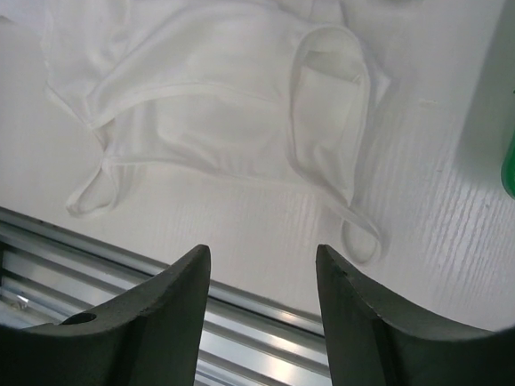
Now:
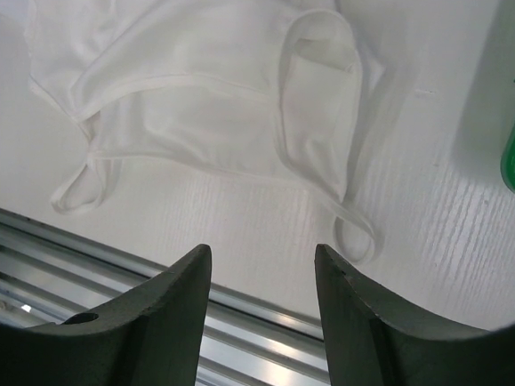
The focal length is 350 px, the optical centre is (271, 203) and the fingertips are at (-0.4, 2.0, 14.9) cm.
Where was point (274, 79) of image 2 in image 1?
[285, 89]
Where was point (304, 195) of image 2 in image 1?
[312, 199]
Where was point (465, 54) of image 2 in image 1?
[467, 66]
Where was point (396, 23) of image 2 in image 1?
[401, 37]
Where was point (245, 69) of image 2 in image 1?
[258, 80]
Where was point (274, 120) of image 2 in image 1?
[285, 128]
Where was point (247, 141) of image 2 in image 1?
[258, 148]
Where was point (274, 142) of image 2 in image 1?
[284, 149]
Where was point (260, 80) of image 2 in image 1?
[271, 90]
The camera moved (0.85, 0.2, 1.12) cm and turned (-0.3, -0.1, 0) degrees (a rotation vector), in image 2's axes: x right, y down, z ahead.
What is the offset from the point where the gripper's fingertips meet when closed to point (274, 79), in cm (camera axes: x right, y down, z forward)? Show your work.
Match in image 1: (285, 89)
Lens distortion: small
With the camera's turn undone = (285, 89) rotated by (0.3, 0.1, 0) degrees = (286, 87)
Disparity in x = 286 − 274 = 12 px
Pixels from centre = 286 − 271 = 15 px
Depth = (focal length × move right − pixels from centre × move ahead) / disparity = (350 × 0.85 − 15 × 1.12) / 12 = (297.5 − 16.8) / 12 = 280.7 / 12 = 23.4 cm
Right of the camera = (x − centre x) × depth / focal length = (274 − 271) × 23.4 / 350 = 0.2 cm
Down from the camera = (y − centre y) × depth / focal length = (79 − 203) × 23.4 / 350 = -8.3 cm
Offset = (right, down, depth) − fingertips = (0.2, -8.3, 23.4) − (-0.4, 2.0, 14.9) = (0.6, -10.3, 8.5) cm
Would closing now pinch that exact spot? no
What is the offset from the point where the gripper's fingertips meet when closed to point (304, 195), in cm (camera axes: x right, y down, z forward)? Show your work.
Match in image 1: (312, 199)
Lens distortion: small
With the camera's turn undone = (312, 199) rotated by (0.3, 0.1, 0) degrees = (313, 197)
Disparity in x = 313 − 304 = 9 px, too small to triangulate
Depth by eye ≈ 25.8 cm
Right of the camera = (x − centre x) × depth / focal length = (304 − 271) × 25.8 / 350 = 2.4 cm
Down from the camera = (y − centre y) × depth / focal length = (195 − 203) × 25.8 / 350 = -0.6 cm
Offset = (right, down, depth) − fingertips = (2.4, -0.6, 25.8) − (-0.4, 2.0, 14.9) = (2.8, -2.6, 10.9) cm
Would closing now pinch that exact spot? no
